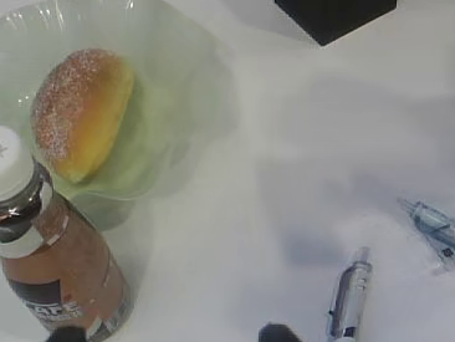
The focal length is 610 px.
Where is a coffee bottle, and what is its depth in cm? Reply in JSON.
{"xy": [62, 271], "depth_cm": 31.4}
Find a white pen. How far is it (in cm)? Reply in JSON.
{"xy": [352, 285], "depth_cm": 36.4}
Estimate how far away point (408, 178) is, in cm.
40.8
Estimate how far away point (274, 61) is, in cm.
48.9
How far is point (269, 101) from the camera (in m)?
0.47
